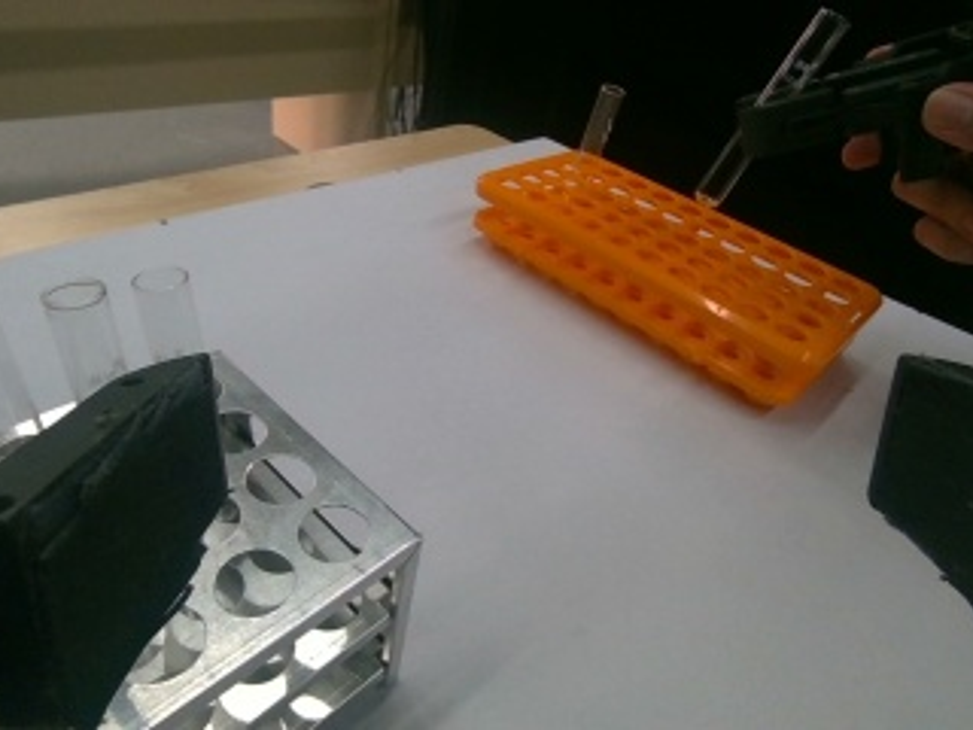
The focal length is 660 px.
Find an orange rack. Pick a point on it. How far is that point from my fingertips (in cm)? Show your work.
Where the fingertips would meet: pixel (535, 376), depth ≈ 11.2 cm
Orange rack: pixel (752, 311), depth ≈ 36.4 cm
Ahead = object depth - fingertip depth = 36.4 - 11.2 = 25.2 cm
Right of the fingertips ≈ 14.2 cm
Down from the fingertips ≈ -3.2 cm
Total distance = sqrt(ahead^2 + right^2 + down^2) = sqrt(25.2^2 + 14.2^2 + (-3.2)^2) = 29.1 cm
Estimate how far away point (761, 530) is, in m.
0.298
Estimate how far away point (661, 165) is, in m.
1.232
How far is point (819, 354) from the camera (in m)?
0.335
